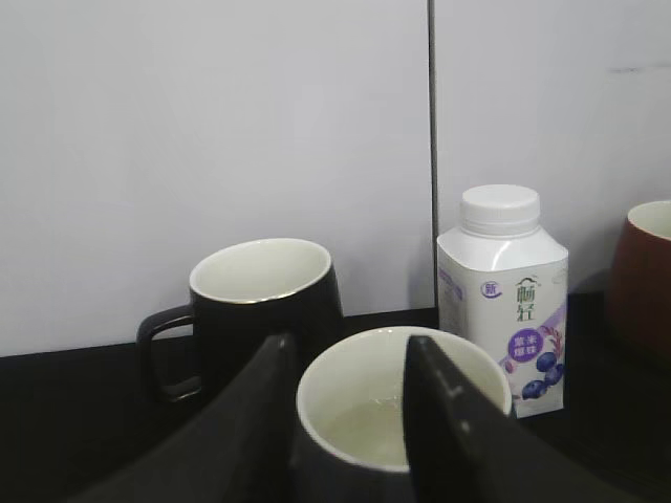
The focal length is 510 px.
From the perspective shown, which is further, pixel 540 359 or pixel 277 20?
pixel 277 20

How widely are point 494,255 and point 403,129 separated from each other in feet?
0.434

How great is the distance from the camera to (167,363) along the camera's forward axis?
0.356m

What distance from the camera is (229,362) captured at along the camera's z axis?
10.50 inches

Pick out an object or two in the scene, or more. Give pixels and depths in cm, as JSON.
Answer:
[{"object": "blue-gray ceramic mug", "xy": [362, 403], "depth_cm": 20.0}]

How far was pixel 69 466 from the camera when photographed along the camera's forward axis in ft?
0.903

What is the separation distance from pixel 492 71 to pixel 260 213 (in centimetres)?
18.5

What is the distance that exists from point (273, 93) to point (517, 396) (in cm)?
23.4

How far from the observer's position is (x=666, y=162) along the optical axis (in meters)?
0.380

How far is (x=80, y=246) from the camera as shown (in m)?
0.363

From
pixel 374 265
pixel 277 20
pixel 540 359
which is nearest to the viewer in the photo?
pixel 540 359

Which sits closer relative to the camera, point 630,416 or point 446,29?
point 630,416

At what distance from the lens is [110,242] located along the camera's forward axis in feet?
1.192

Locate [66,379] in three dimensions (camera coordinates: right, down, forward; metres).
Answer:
(-0.180, 0.098, 0.349)

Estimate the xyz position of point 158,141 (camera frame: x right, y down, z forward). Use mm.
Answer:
(-117, -61, 344)

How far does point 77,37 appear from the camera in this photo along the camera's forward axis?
1.047ft

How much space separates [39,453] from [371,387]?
205mm

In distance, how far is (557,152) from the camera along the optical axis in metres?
0.370
